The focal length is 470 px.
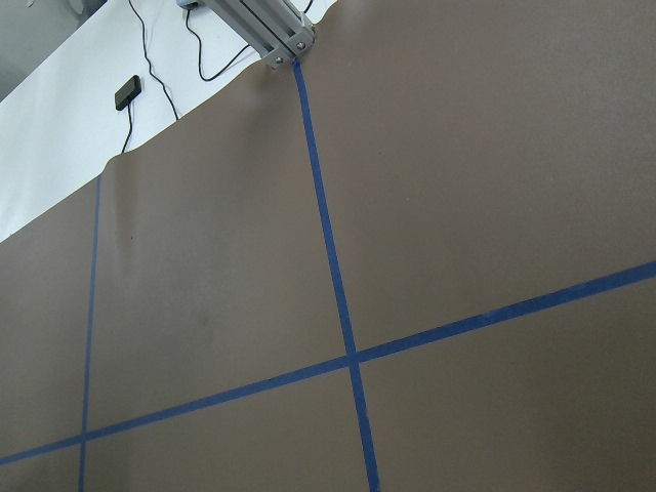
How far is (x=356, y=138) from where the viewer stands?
48.8 centimetres

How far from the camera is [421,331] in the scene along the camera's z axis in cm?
39.2

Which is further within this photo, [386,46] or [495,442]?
[386,46]

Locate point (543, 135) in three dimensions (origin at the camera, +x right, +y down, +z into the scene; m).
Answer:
(0.174, -0.088, 0.382)

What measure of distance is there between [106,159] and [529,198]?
87.8cm

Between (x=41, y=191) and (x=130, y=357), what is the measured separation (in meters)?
0.721

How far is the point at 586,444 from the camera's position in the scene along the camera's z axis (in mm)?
308

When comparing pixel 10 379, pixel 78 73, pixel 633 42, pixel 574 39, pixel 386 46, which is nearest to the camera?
pixel 633 42

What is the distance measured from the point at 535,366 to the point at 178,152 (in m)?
0.522

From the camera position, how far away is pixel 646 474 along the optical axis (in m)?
0.287

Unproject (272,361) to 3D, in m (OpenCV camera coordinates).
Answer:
(-0.055, 0.115, 0.467)

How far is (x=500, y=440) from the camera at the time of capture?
0.337 metres

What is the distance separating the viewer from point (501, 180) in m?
0.391

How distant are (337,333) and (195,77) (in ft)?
2.134

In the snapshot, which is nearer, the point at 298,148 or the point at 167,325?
the point at 298,148

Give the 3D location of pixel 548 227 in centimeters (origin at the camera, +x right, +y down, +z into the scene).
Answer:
(16.8, -1.3, 36.0)

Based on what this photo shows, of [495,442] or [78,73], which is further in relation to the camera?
[78,73]

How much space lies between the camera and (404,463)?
14.52 inches

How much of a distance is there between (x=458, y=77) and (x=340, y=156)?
136mm

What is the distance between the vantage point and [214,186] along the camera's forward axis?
59.1 centimetres

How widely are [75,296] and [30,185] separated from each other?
61.7cm

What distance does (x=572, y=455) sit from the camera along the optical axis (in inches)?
12.23

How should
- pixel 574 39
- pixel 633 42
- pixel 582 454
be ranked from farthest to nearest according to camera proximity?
1. pixel 574 39
2. pixel 633 42
3. pixel 582 454
